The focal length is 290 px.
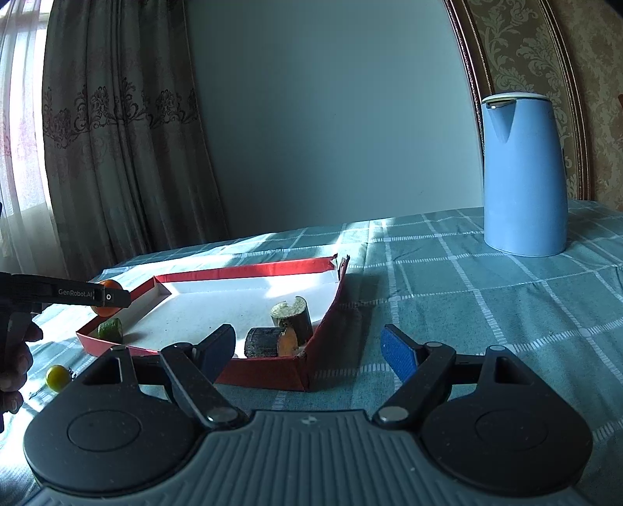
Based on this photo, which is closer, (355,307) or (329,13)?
(355,307)

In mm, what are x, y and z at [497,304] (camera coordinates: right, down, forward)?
(187, 45, 243)

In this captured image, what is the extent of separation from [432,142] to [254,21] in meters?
0.999

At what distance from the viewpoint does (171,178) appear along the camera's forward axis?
1.220 meters

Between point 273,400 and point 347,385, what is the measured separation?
0.185ft

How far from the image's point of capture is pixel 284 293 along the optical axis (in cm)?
36.9

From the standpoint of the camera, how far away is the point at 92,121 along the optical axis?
0.782 metres

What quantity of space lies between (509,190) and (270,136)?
1.085m

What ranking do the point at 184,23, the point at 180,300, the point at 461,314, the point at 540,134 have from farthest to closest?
the point at 184,23, the point at 180,300, the point at 540,134, the point at 461,314

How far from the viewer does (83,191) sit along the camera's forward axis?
0.850 metres

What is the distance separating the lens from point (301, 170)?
1204 millimetres

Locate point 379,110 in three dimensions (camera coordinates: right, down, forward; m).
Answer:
(0.266, -0.559, 0.973)

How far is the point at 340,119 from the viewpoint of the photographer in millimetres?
1053

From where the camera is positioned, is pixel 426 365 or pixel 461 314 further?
pixel 461 314

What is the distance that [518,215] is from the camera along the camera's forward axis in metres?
0.323

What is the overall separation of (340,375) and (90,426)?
7.67 inches

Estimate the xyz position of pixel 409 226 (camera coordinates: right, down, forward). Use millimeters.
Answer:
(204, -65, 558)

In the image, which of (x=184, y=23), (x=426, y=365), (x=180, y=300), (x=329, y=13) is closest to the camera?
(x=426, y=365)

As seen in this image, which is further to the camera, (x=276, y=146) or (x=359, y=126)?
(x=276, y=146)

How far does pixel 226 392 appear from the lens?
0.706 ft

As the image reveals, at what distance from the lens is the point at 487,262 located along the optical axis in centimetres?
34.0

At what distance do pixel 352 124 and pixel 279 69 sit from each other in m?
0.428

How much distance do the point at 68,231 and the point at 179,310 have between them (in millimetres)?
837
